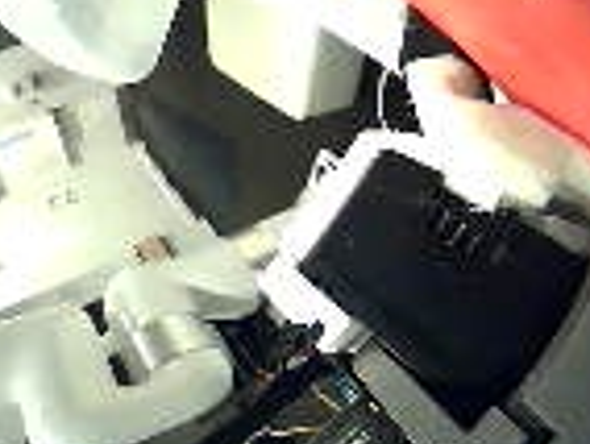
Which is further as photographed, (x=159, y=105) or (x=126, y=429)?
(x=159, y=105)

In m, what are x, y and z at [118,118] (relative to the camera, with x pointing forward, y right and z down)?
(2.892, -1.759, -1.154)

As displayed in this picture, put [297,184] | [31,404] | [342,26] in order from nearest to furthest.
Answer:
[31,404] < [342,26] < [297,184]

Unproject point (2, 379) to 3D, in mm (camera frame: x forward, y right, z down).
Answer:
(168, -241, 135)

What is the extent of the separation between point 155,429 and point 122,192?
3.41m

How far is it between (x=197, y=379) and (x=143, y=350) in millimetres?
56

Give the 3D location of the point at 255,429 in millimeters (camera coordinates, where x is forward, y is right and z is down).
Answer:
(274, -27, 205)

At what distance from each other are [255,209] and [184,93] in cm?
101.5

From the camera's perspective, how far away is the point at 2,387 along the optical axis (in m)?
0.17

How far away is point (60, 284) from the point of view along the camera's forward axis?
2106 mm

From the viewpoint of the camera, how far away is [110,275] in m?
2.41

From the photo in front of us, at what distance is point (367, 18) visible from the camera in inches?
13.98

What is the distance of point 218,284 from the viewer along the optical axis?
306 millimetres

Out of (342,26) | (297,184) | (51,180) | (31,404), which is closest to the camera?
(31,404)

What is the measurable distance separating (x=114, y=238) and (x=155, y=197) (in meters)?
0.79

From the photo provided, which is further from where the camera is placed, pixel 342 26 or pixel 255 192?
pixel 255 192

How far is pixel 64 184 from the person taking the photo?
2.74 m

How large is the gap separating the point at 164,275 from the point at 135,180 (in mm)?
3352

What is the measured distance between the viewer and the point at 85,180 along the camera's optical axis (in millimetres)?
2868

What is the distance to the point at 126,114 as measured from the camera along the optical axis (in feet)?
9.76

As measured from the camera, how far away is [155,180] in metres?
3.33

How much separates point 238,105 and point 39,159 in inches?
89.39
